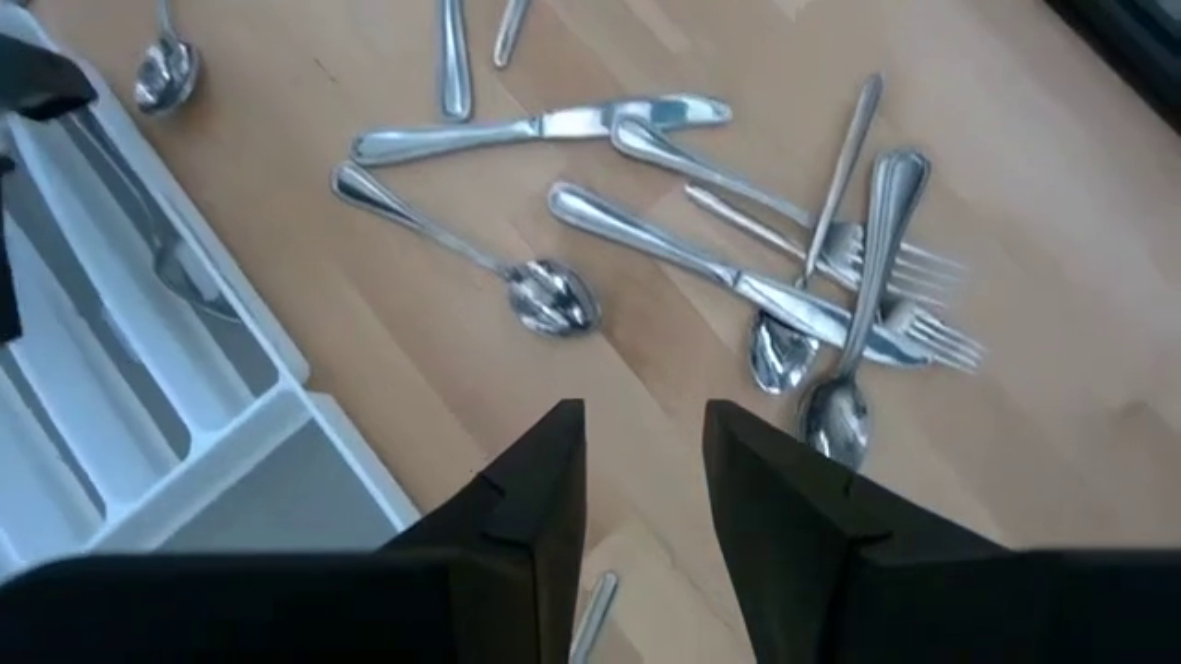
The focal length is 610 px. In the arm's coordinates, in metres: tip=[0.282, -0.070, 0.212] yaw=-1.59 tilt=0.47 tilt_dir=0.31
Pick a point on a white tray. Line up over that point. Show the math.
White tray: pixel (194, 441)
Spot straight below the gripper: (671, 402)
Offset right in the picture: about -0.238 m
Offset up in the picture: about -0.022 m
Picture right, in the arm's axes = (cos(yaw), sin(yaw)) = (cos(-1.59), sin(-1.59)) = (-0.019, -1.000)
Picture up, in the arm's axes = (-sin(yaw), cos(yaw)) = (1.000, -0.019)
Move = offset right * picture right + offset up * picture up = -0.238 * (-0.019, -1.000) + (-0.022) * (1.000, -0.019) = (-0.017, 0.238) m
New position = tip + move = (0.282, -0.070) + (-0.017, 0.238) = (0.265, 0.168) m
Length of the move = sqrt((-0.017)^2 + 0.238^2) = 0.239 m
Lined up to begin with (within 0.02 m)? 0.239 >= 0.02, so no
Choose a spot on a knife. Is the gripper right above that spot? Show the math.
Knife: pixel (674, 111)
Spot straight below the gripper: (671, 402)
Offset right in the picture: about 0.003 m
Offset up in the picture: about 0.159 m
Picture right, in the arm's axes = (cos(yaw), sin(yaw)) = (cos(-1.59), sin(-1.59)) = (-0.019, -1.000)
Picture up, in the arm's axes = (-sin(yaw), cos(yaw)) = (1.000, -0.019)
Move = offset right * picture right + offset up * picture up = 0.003 * (-0.019, -1.000) + 0.159 * (1.000, -0.019) = (0.159, -0.006) m
New position = tip + move = (0.282, -0.070) + (0.159, -0.006) = (0.441, -0.076) m
Length of the move = sqrt(0.159^2 + (-0.006)^2) = 0.159 m
Lined up (within 0.02 m)? 0.159 >= 0.02, so no
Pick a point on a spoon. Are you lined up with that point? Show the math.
Spoon: pixel (550, 297)
Spot straight below the gripper: (671, 402)
Offset right in the picture: about -0.061 m
Offset up in the picture: about 0.054 m
Picture right, in the arm's axes = (cos(yaw), sin(yaw)) = (cos(-1.59), sin(-1.59)) = (-0.019, -1.000)
Picture up, in the arm's axes = (-sin(yaw), cos(yaw)) = (1.000, -0.019)
Move = offset right * picture right + offset up * picture up = -0.061 * (-0.019, -1.000) + 0.054 * (1.000, -0.019) = (0.055, 0.060) m
New position = tip + move = (0.282, -0.070) + (0.055, 0.060) = (0.337, -0.010) m
Length of the move = sqrt(0.055^2 + 0.060^2) = 0.081 m
Lined up (within 0.02 m)? 0.081 >= 0.02, so no
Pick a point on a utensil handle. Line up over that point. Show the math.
Utensil handle: pixel (580, 209)
Spot straight below the gripper: (671, 402)
Offset right in the picture: about -0.049 m
Offset up in the picture: about 0.105 m
Picture right, in the arm's axes = (cos(yaw), sin(yaw)) = (cos(-1.59), sin(-1.59)) = (-0.019, -1.000)
Picture up, in the arm's axes = (-sin(yaw), cos(yaw)) = (1.000, -0.019)
Move = offset right * picture right + offset up * picture up = -0.049 * (-0.019, -1.000) + 0.105 * (1.000, -0.019) = (0.106, 0.047) m
New position = tip + move = (0.282, -0.070) + (0.106, 0.047) = (0.388, -0.023) m
Length of the move = sqrt(0.106^2 + 0.047^2) = 0.116 m
Lined up to begin with (within 0.02 m)? 0.116 >= 0.02, so no
